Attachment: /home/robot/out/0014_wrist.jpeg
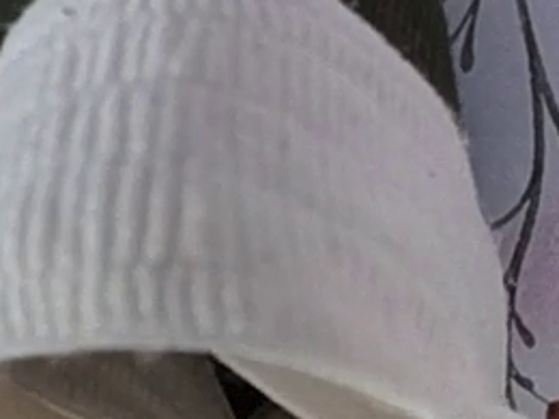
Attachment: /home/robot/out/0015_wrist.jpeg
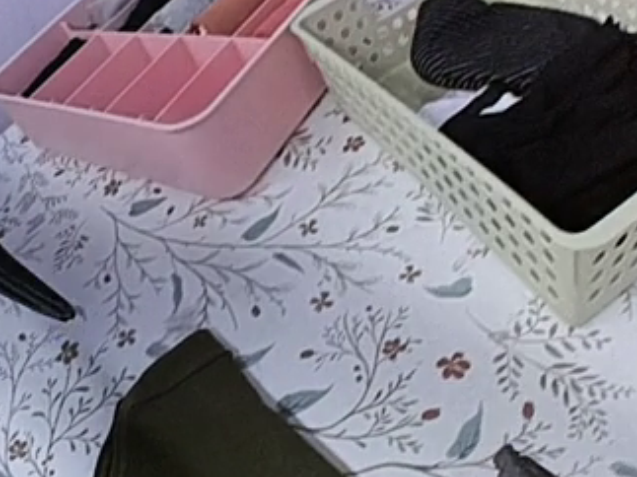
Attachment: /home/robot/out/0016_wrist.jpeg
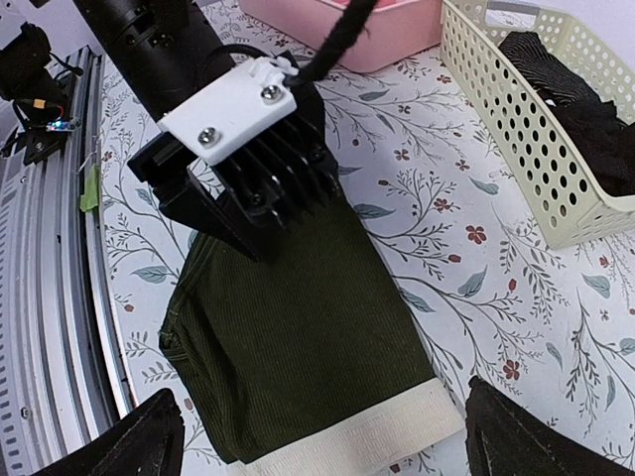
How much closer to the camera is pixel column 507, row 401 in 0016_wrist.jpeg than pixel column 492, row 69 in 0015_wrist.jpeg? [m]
0.348m

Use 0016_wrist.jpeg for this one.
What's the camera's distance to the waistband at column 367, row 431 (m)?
0.174m

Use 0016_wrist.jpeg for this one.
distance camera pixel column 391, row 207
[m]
0.255m

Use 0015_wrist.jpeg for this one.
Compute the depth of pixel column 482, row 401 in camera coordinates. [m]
0.329m

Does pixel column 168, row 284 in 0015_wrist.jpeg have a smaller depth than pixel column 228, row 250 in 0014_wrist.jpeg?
no

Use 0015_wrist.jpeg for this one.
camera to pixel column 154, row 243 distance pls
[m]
0.482m

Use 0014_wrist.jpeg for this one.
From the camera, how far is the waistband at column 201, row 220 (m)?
0.050m

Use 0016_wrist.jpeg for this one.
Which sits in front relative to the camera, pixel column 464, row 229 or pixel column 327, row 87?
pixel column 464, row 229

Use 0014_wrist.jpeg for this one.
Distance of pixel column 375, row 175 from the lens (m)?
0.059m

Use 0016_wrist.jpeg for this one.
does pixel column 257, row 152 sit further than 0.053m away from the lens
yes

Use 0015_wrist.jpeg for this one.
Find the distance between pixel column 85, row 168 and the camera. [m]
0.575m

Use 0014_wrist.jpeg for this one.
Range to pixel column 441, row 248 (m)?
0.062m

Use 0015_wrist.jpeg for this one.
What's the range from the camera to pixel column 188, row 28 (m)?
0.540m

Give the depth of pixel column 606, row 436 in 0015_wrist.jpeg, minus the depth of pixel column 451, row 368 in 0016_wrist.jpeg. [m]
0.099m

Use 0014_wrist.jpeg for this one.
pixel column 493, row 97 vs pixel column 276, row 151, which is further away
pixel column 493, row 97

